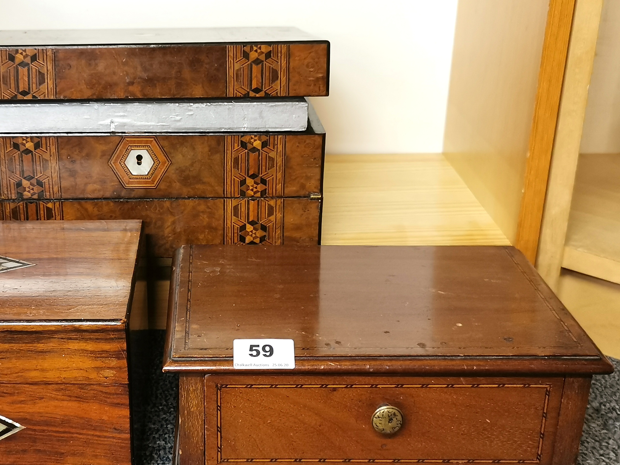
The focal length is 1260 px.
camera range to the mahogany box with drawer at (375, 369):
850 mm.
